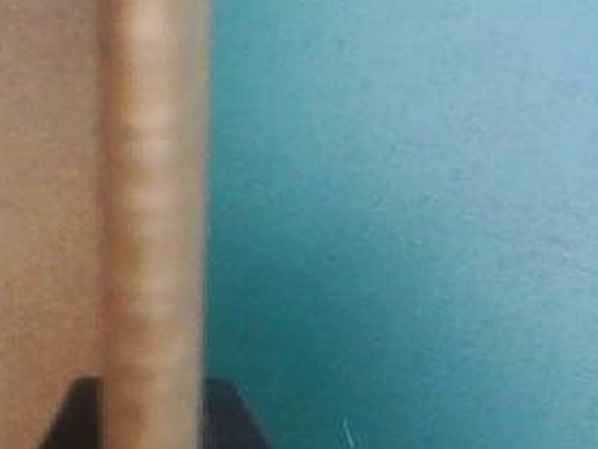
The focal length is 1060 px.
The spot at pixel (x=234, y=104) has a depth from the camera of 14.3 inches.
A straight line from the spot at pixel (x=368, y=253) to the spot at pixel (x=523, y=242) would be 1.8 inches long.
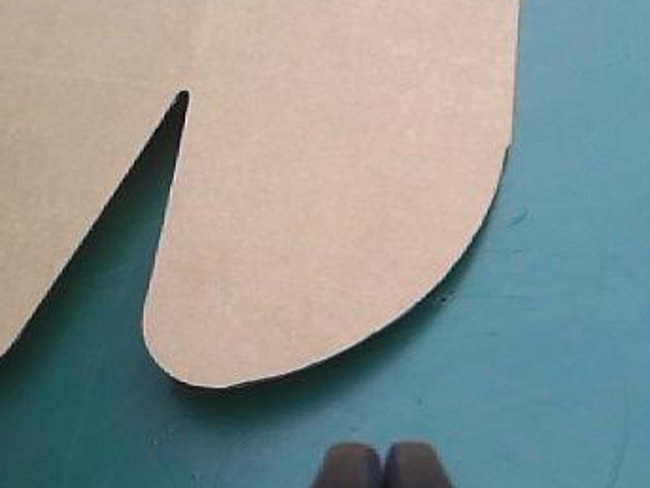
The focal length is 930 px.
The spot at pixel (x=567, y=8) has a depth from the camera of 11.8 inches.
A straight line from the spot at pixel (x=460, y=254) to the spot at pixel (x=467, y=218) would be 0.5 inches long.
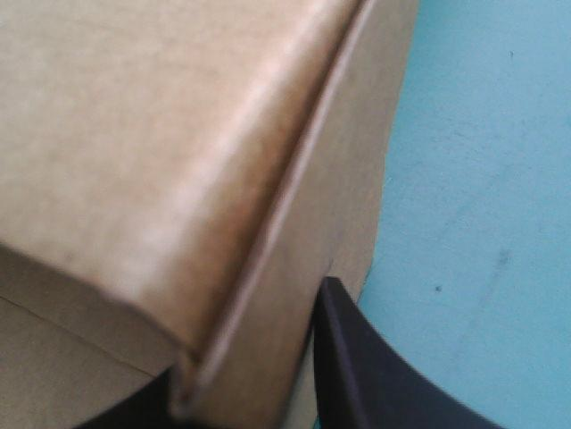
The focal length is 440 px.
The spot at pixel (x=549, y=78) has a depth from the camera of 9.8 inches.
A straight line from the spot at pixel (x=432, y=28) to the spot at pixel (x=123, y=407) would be 11.0 inches long.
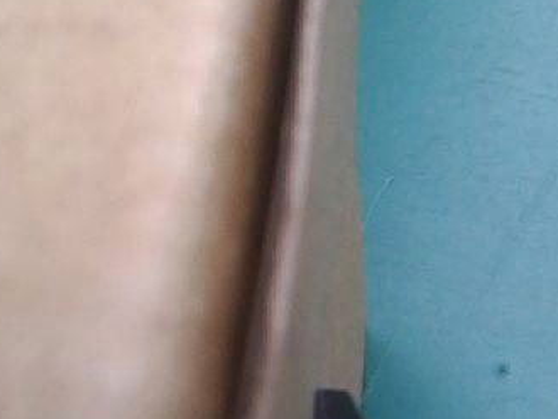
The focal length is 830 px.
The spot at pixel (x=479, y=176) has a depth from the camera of 9.4 inches.
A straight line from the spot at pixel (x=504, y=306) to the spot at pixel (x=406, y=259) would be 1.1 inches long.
